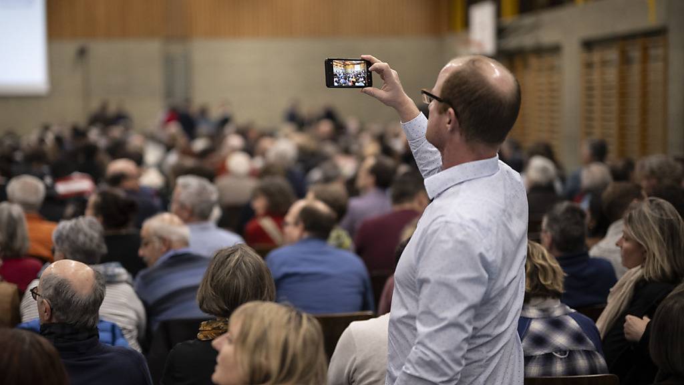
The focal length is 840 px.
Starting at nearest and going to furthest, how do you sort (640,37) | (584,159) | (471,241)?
(471,241), (584,159), (640,37)

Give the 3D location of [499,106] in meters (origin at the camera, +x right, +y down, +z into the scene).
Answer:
(0.37, -0.20, 1.97)

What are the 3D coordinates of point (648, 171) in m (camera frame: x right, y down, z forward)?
(2.29, -0.16, 6.25)

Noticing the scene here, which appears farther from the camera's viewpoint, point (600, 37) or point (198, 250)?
point (600, 37)

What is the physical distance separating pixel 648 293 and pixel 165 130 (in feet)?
51.0

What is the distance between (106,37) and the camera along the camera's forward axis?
22406 millimetres

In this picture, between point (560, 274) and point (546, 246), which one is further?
point (546, 246)

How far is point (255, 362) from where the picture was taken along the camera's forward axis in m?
1.94

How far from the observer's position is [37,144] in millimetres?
10844

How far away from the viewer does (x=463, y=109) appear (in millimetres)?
1985

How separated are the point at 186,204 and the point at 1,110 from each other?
1802 centimetres

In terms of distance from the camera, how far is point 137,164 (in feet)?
34.3

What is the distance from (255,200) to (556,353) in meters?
4.14

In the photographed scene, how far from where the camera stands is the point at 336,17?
23031 millimetres

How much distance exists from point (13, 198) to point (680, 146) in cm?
826

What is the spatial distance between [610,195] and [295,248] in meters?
1.95

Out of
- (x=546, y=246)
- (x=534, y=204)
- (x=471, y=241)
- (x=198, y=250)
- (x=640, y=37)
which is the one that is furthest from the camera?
(x=640, y=37)

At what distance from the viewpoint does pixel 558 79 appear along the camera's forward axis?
15.2 metres

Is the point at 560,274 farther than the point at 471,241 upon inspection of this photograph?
Yes

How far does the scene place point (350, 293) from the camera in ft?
15.8

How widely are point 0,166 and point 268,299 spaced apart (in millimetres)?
6944

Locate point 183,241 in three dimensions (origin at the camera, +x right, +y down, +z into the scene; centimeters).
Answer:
(-94, 29, 498)

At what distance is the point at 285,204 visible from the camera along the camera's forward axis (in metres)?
6.80
